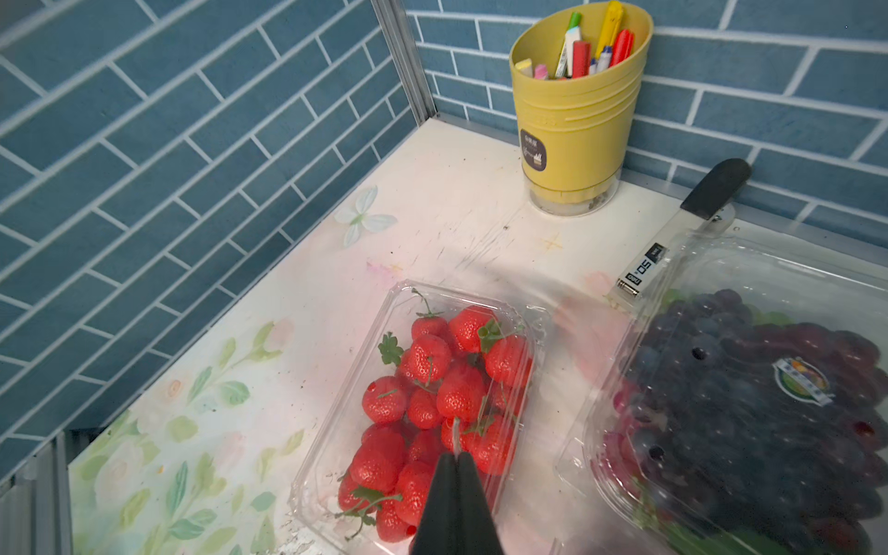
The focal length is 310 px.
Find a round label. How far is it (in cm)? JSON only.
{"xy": [803, 382], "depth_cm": 17.4}
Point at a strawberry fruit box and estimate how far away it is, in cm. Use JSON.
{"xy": [451, 351], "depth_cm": 27.2}
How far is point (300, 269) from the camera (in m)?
0.47
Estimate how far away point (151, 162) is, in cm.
37.7
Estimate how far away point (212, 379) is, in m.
0.41
